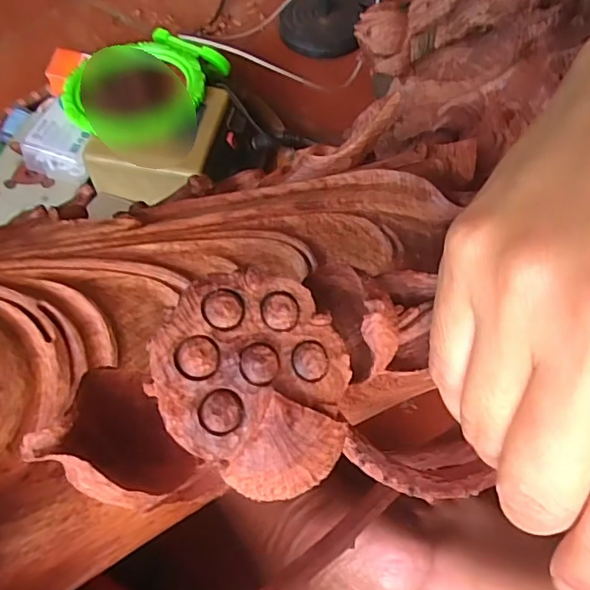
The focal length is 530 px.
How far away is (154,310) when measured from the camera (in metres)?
0.171

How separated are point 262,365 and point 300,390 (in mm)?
11

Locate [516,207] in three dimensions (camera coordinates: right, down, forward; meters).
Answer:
(0.049, -0.019, 0.116)

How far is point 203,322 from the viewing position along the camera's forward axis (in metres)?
0.115

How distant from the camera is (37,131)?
1.524 feet

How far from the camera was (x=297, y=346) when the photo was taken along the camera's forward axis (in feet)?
0.395

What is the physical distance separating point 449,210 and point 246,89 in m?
0.428

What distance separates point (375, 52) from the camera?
0.314 meters

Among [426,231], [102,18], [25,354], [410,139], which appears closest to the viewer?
[25,354]

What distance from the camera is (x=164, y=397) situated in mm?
109

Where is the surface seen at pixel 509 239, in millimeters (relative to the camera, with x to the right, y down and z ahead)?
(45, -12, 111)

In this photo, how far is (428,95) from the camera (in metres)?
0.313

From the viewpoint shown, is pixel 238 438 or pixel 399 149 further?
pixel 399 149

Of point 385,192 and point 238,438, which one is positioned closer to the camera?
point 238,438

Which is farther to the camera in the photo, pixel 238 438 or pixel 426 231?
pixel 426 231

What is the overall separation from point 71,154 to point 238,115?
15.4 cm

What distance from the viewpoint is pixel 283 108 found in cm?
58.2

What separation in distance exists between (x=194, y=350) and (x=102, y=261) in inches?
2.96

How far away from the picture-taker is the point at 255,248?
0.192m

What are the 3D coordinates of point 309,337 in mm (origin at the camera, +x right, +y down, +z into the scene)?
(3, 10, 122)

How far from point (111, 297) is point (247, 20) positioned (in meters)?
0.606

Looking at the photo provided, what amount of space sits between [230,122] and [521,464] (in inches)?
17.44

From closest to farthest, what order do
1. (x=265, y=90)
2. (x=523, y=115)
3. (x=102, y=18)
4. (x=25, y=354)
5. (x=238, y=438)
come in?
(x=238, y=438) < (x=25, y=354) < (x=523, y=115) < (x=265, y=90) < (x=102, y=18)
